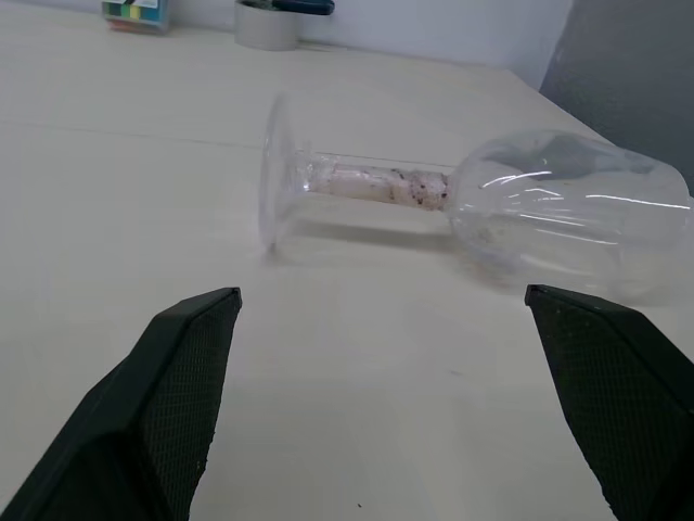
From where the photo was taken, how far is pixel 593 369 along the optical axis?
7.6cm

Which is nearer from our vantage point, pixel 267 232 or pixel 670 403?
pixel 670 403

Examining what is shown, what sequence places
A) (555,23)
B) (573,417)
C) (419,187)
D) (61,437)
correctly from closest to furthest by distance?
(61,437) → (573,417) → (419,187) → (555,23)

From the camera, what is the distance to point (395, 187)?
0.219 metres

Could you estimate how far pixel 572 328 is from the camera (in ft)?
0.275

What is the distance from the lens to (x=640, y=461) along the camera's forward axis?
2.57 inches

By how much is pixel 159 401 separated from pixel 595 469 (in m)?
0.075

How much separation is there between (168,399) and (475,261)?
0.680 ft

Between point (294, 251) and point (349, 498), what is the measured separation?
13.2 centimetres

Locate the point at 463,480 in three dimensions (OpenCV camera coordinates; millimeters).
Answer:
(40, 72, 138)

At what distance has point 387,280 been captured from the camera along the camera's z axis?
8.83 inches

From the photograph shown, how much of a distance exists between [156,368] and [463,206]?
0.610ft

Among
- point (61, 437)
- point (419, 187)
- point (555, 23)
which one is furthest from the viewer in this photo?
point (555, 23)

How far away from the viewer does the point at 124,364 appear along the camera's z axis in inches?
2.55

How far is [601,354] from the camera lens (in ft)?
0.244

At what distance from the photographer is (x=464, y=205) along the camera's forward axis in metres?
0.219

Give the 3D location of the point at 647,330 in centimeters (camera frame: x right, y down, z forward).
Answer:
(5.2, 1.2, 7.1)

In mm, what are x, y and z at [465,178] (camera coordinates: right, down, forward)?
(63, -42, 218)

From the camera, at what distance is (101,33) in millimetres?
547

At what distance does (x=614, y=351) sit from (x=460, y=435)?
93 mm

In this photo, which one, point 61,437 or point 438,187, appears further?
point 438,187

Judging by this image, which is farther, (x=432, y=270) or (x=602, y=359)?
(x=432, y=270)
